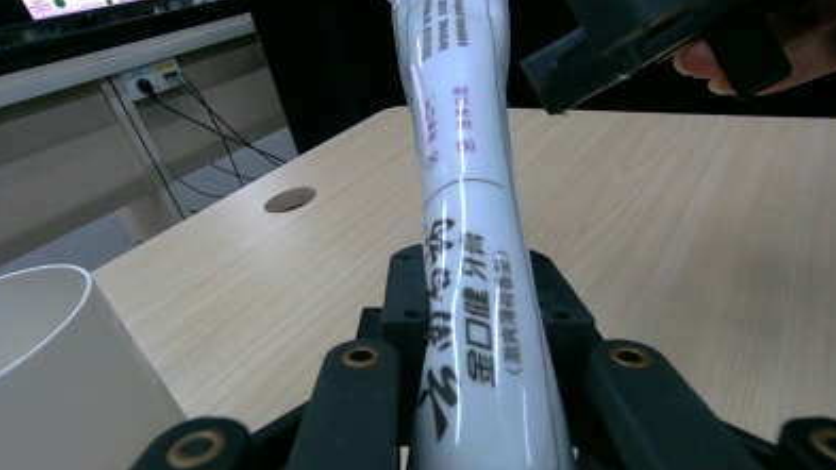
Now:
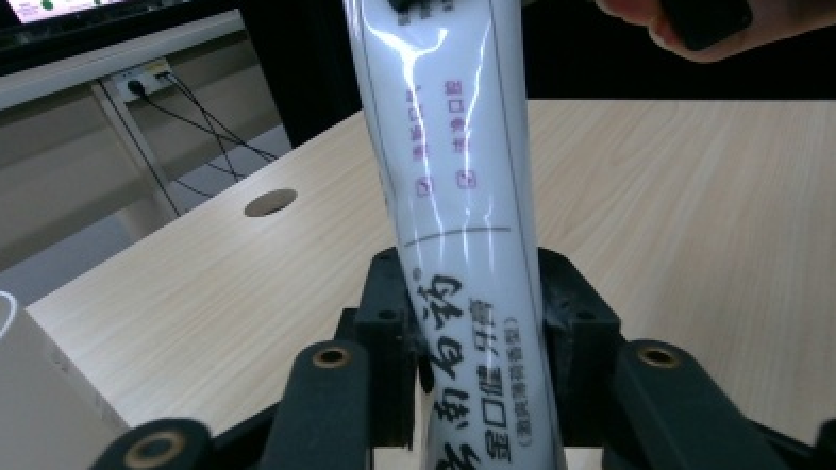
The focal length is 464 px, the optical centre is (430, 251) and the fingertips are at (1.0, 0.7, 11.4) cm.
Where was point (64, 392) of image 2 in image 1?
[129, 360]
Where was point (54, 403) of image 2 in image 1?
[121, 369]
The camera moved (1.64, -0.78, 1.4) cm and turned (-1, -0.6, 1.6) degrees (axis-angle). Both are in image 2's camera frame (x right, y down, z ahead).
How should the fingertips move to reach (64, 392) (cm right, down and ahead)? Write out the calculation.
Same point in image 1: (129, 360)
Lens distortion: small
Corrected for the turn = (129, 360) rotated by (1, 0.6, -1.6) degrees = (140, 359)
Shift in x = 140 - 64 = 76 px
Pixels from centre = 140 - 430 = -290 px
Depth = (focal length · move right - pixels from centre · move ahead) / shift = (464 · 1.64 - (-290) · 1.4) / 76 = (760.96 - (-406)) / 76 = 1166.96 / 76 = 15.4 cm
Right of the camera ≈ -12.3 cm
Down from the camera ≈ 4.7 cm
Offset = (right, down, depth) - fingertips = (-12.3, 4.7, 15.4) - (1.0, 0.7, 11.4) = (-13.3, 4.0, 4.0) cm
Would the fingertips close on that exact spot? no
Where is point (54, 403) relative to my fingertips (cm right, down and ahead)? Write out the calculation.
Same point in image 1: (121, 369)
Lens distortion: small
Corrected for the turn = (121, 369) rotated by (1, 0.6, -1.6) degrees = (133, 368)
Shift in x = 133 - 54 = 79 px
Pixels from centre = 133 - 430 = -297 px
Depth = (focal length · move right - pixels from centre · move ahead) / shift = (464 · 1.64 - (-297) · 1.4) / 79 = (760.96 - (-415.8)) / 79 = 1176.76 / 79 = 14.9 cm
Right of the camera = (x - centre x) · depth / focal length = (54 - 430) · 14.9 / 464 = -12.1 cm
Down from the camera = (y - centre y) · depth / focal length = (403 - 251) · 14.9 / 464 = 4.9 cm
Offset = (right, down, depth) - fingertips = (-12.1, 4.9, 14.9) - (1.0, 0.7, 11.4) = (-13.1, 4.2, 3.5) cm
Would the fingertips close on that exact spot? no
